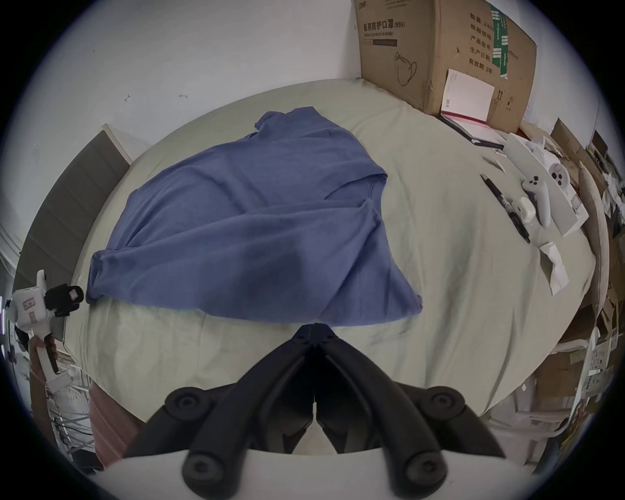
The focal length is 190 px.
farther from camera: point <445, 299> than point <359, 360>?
Yes.

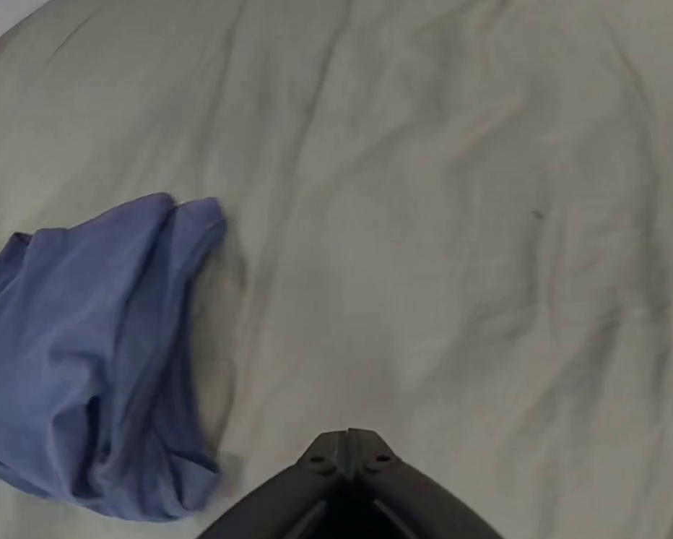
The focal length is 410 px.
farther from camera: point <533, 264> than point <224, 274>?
No.

